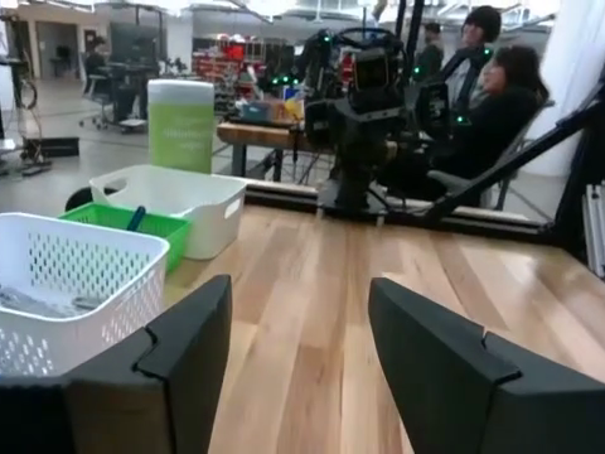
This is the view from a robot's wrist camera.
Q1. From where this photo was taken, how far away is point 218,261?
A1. The camera is 18.1 in from point 218,261.

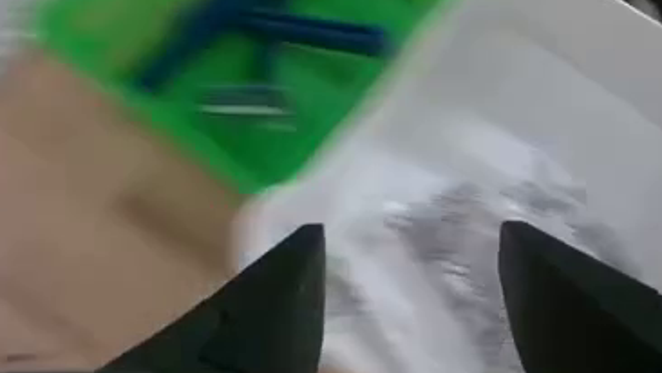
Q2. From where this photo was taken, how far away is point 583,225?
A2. The camera is 9.8 in from point 583,225.

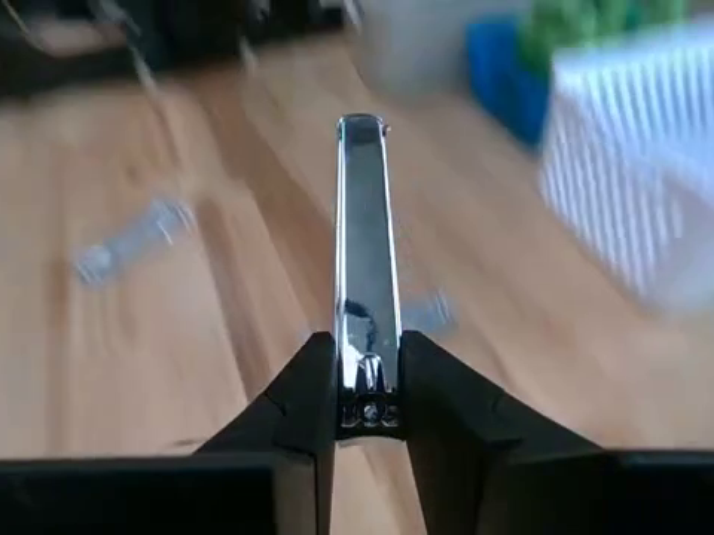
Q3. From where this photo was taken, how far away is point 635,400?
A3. The camera is 9.5 in from point 635,400.

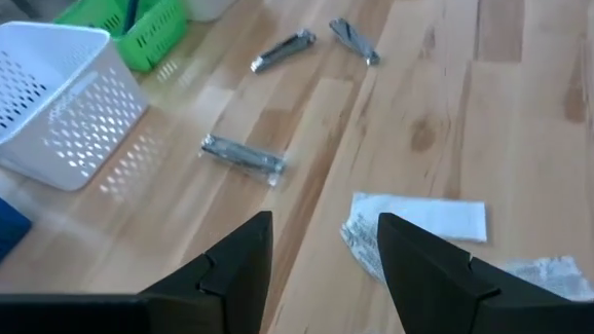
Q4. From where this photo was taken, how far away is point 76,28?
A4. The camera is 12.9 in from point 76,28.

